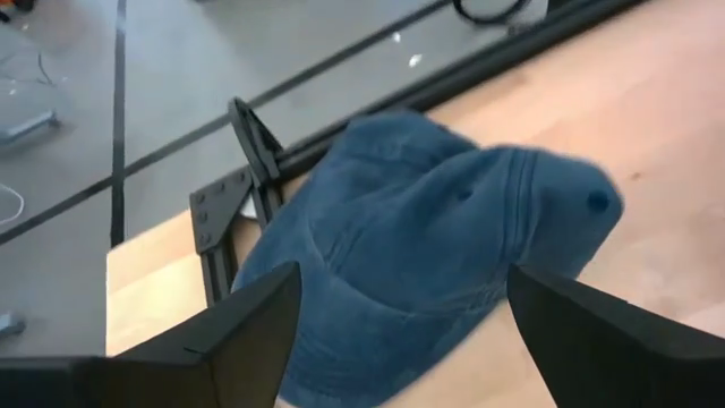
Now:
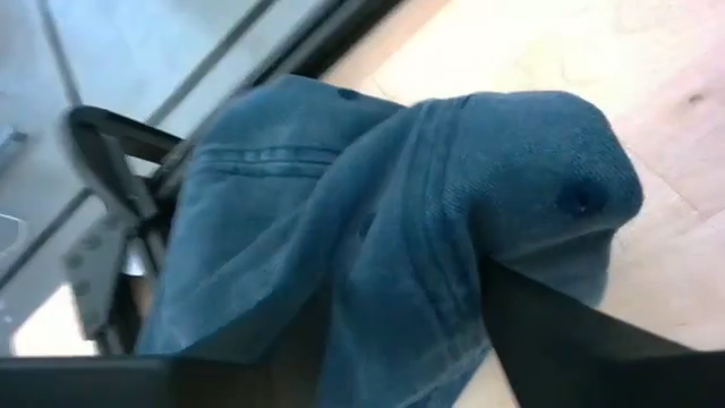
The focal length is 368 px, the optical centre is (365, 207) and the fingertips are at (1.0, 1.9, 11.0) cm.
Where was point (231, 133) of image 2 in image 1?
[366, 135]
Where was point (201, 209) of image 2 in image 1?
[341, 170]
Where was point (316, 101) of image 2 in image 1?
[423, 128]
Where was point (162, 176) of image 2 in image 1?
[286, 155]
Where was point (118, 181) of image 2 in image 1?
[258, 150]
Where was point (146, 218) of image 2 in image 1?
[272, 178]
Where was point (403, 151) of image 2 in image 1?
[495, 167]
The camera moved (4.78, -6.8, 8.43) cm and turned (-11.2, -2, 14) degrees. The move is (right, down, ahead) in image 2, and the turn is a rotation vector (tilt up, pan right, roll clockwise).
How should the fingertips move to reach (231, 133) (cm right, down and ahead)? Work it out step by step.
Match in image 1: (366, 135)
Lens distortion: small
Without the rotation = (366, 135) rotated by (11.2, 2, -14) degrees = (352, 58)
Disparity in x = 352 - 231 = 121 px
Pixels from centre = 352 - 365 = -13 px
Depth = (focal length * move right - pixels from centre * move ahead) / disparity = (368 * 4.78 - (-13) * 8.43) / 121 = (1759.04 - (-109.59)) / 121 = 1868.63 / 121 = 15.4 cm
Right of the camera = (x - centre x) * depth / focal length = (231 - 365) * 15.4 / 368 = -5.6 cm
Down from the camera = (y - centre y) * depth / focal length = (133 - 207) * 15.4 / 368 = -3.1 cm
From the fingertips = (right, down, depth) - fingertips = (-5.6, -3.1, 15.4) - (1.0, 1.9, 11.0) = (-6.6, -5.0, 4.4) cm
Between the fingers? no
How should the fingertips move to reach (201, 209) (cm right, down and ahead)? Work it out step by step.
Match in image 1: (341, 170)
Lens distortion: small
Without the rotation = (341, 170) rotated by (11.2, 2, -14) degrees = (336, 102)
Disparity in x = 336 - 201 = 135 px
Pixels from centre = 336 - 365 = -29 px
Depth = (focal length * move right - pixels from centre * move ahead) / disparity = (368 * 4.78 - (-29) * 8.43) / 135 = (1759.04 - (-244.47)) / 135 = 2003.51 / 135 = 14.8 cm
Right of the camera = (x - centre x) * depth / focal length = (201 - 365) * 14.8 / 368 = -6.6 cm
Down from the camera = (y - centre y) * depth / focal length = (209 - 207) * 14.8 / 368 = 0.1 cm
From the fingertips = (right, down, depth) - fingertips = (-6.6, 0.1, 14.8) - (1.0, 1.9, 11.0) = (-7.6, -1.8, 3.8) cm
Between the fingers? no
